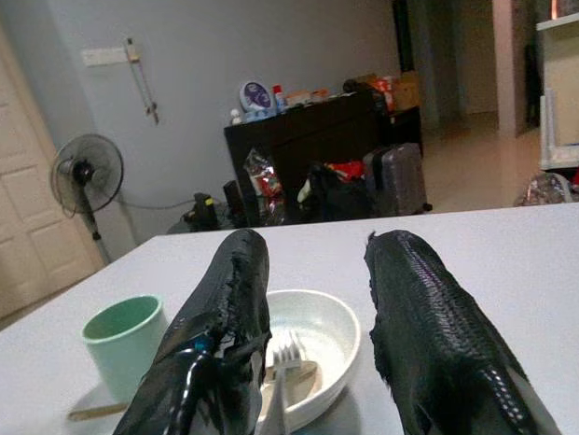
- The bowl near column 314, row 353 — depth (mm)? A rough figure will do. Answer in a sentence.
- The bowl near column 314, row 353 appears at a camera distance of 346 mm.
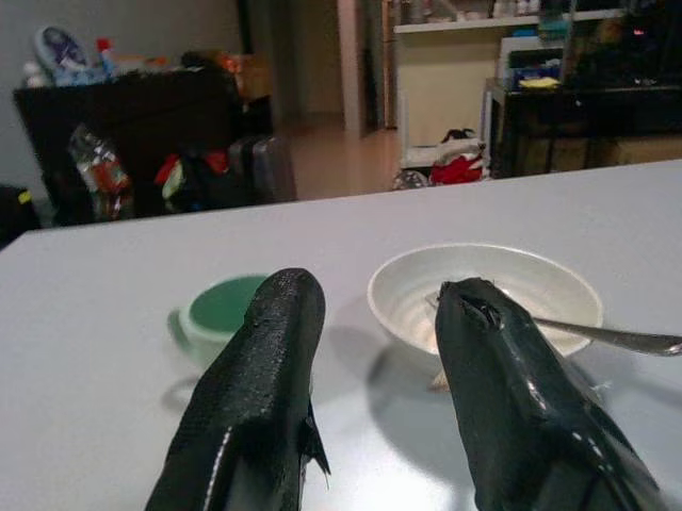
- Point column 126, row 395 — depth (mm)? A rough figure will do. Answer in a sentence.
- Point column 126, row 395 appears at a camera distance of 333 mm.
